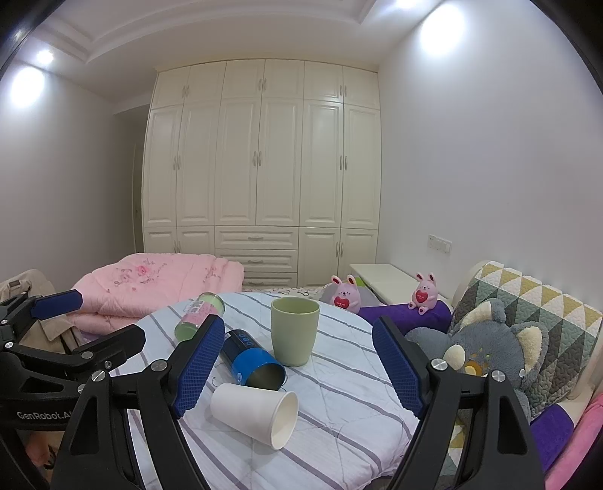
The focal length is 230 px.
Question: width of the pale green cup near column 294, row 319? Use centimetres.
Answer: 7.1 cm wide.

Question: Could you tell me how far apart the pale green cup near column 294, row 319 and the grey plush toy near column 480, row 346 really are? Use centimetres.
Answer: That's roughly 63.3 cm.

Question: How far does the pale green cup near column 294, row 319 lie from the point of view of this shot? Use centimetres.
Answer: Looks like 33.1 cm.

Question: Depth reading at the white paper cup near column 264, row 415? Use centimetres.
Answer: It's 19.2 cm away.

